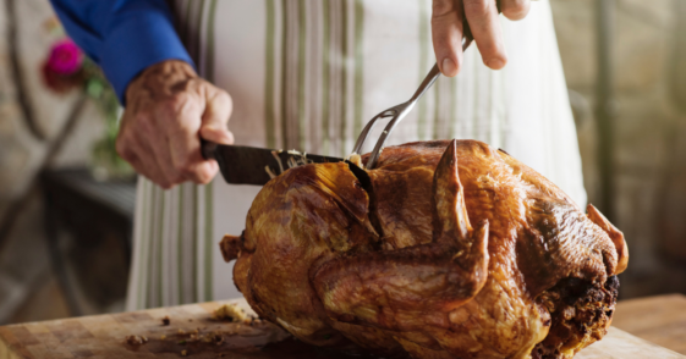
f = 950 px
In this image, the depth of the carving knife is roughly 906 mm.
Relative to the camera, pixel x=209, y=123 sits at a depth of 977 mm.
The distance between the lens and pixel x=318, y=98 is 1030 mm.
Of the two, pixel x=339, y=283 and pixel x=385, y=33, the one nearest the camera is pixel x=339, y=283.
